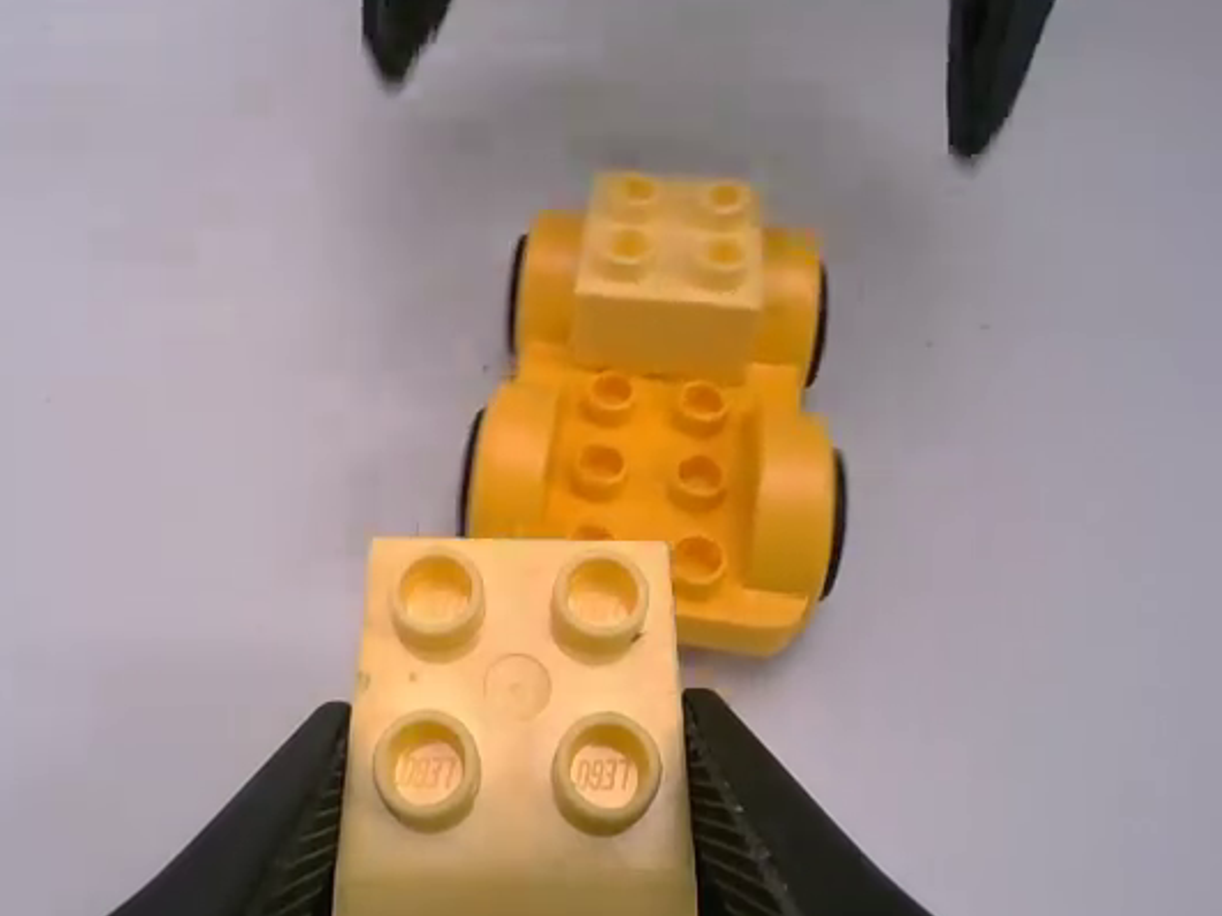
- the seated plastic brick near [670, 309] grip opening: 3.2 centimetres
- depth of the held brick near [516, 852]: 7.9 centimetres
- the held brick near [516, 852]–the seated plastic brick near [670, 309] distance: 9.6 centimetres
